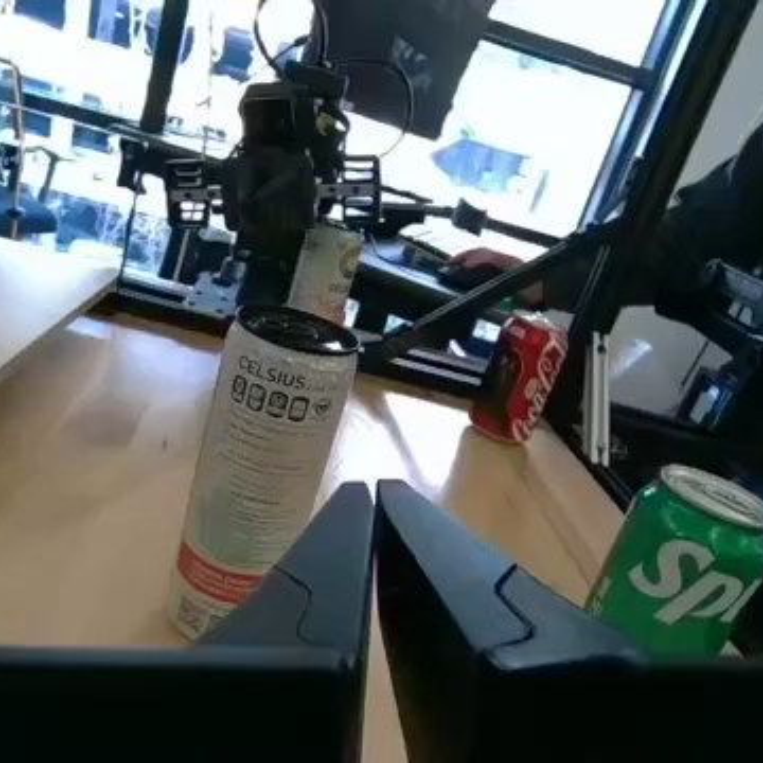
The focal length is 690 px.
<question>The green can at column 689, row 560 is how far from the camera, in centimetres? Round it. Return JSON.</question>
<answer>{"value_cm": 32}</answer>
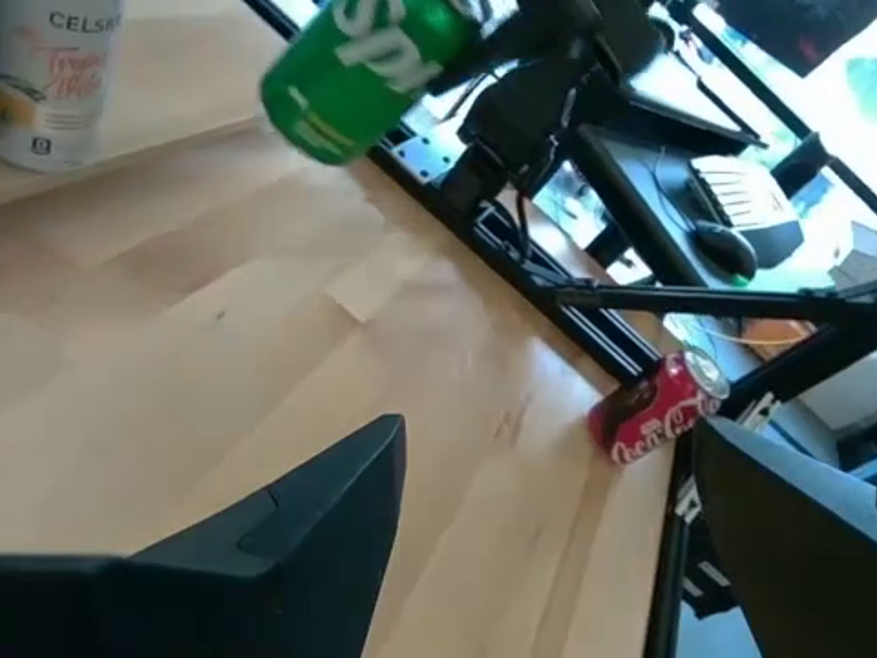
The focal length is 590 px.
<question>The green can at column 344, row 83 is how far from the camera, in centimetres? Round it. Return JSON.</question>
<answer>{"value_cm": 29}</answer>
